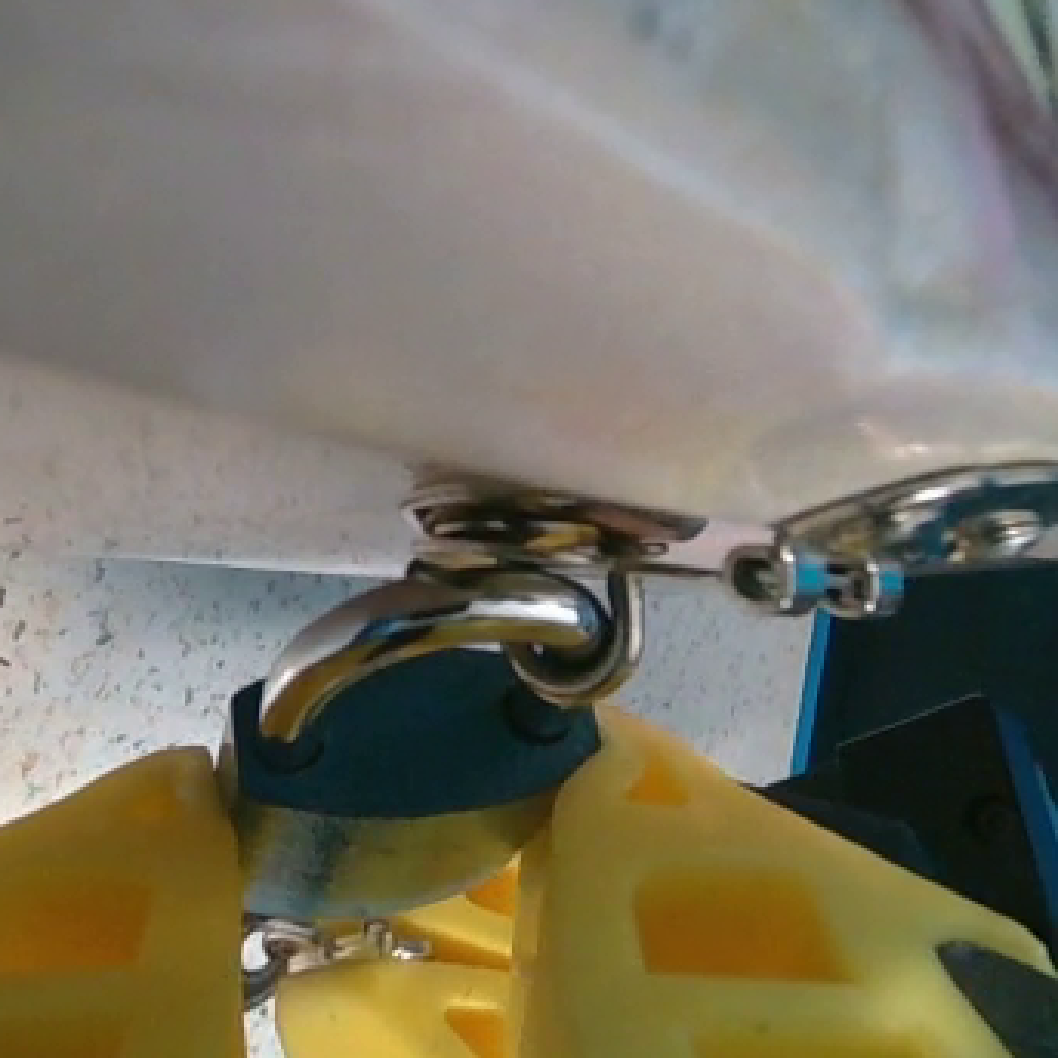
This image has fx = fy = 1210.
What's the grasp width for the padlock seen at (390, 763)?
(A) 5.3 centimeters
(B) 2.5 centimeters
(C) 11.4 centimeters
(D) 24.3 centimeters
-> B
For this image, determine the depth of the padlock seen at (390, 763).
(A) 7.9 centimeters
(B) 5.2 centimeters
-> A
